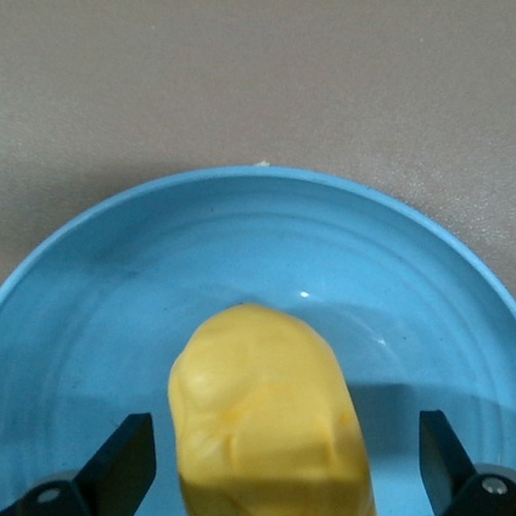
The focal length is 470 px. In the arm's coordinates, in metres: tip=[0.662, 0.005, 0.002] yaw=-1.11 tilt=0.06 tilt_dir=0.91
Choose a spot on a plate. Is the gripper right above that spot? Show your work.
Plate: pixel (107, 276)
Going straight down, the gripper lands at: (287, 424)
Gap right in the picture ≈ -0.057 m
Gap up in the picture ≈ 0.053 m
Picture right, in the arm's axes = (cos(yaw), sin(yaw)) = (cos(-1.11), sin(-1.11)) = (0.445, -0.896)
Picture up, in the arm's axes = (-sin(yaw), cos(yaw)) = (0.896, 0.445)
Move = gap right · picture right + gap up · picture up = -0.057 · (0.445, -0.896) + 0.053 · (0.896, 0.445) = (0.022, 0.075) m
Goal = tip + move = (0.662, 0.005) + (0.022, 0.075) = (0.684, 0.080) m
Distance to move = √(0.022² + 0.075²) = 0.078 m
Lined up (within 0.02 m)? 0.078 ≥ 0.02, so no
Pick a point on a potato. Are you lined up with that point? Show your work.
Potato: pixel (267, 428)
Going straight down, the gripper lands at: (287, 424)
Gap right in the picture ≈ -0.001 m
Gap up in the picture ≈ 0.021 m
Picture right, in the arm's axes = (cos(yaw), sin(yaw)) = (cos(-1.11), sin(-1.11)) = (0.445, -0.896)
Picture up, in the arm's axes = (-sin(yaw), cos(yaw)) = (0.896, 0.445)
Move = gap right · picture right + gap up · picture up = -0.001 · (0.445, -0.896) + 0.021 · (0.896, 0.445) = (0.018, 0.010) m
Goal = tip + move = (0.662, 0.005) + (0.018, 0.010) = (0.680, 0.015) m
Distance to move = √(0.018² + 0.010²) = 0.021 m
Lined up (within 0.02 m)? 0.021 ≥ 0.02, so no
